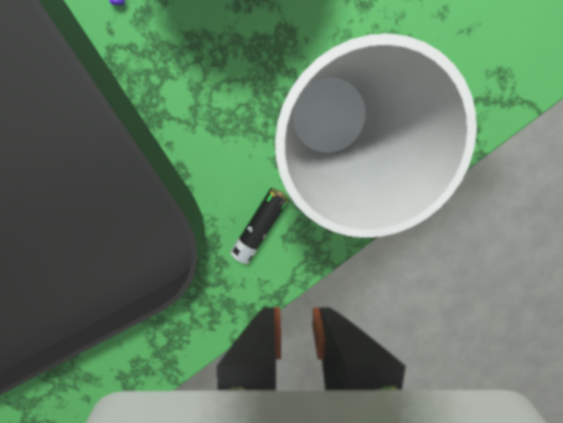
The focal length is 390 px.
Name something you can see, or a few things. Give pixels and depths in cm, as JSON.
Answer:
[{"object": "battery", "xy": [259, 225], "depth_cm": 23.8}, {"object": "cup", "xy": [376, 135], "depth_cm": 21.1}]

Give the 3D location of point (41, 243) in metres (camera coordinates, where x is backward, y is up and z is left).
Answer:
(-0.247, -0.021, 0.154)

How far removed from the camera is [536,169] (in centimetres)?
102.6

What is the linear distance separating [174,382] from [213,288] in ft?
0.29

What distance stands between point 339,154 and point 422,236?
92.1cm

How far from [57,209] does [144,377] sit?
140 mm

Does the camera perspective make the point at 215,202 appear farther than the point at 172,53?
Yes

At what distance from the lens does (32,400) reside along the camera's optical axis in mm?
291

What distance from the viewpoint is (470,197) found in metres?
1.04

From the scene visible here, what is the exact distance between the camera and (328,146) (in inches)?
9.24

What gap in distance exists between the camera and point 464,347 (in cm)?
120.6

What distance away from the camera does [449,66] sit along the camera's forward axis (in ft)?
0.42

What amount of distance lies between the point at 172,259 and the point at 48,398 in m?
0.16

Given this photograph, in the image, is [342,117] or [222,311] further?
[222,311]

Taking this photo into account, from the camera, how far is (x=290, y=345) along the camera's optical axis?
1173 millimetres

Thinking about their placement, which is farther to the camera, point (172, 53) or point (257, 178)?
point (257, 178)

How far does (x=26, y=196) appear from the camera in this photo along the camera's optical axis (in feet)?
0.78

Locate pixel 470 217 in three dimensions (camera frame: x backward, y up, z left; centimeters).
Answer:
(-106.3, -1.7, -51.3)
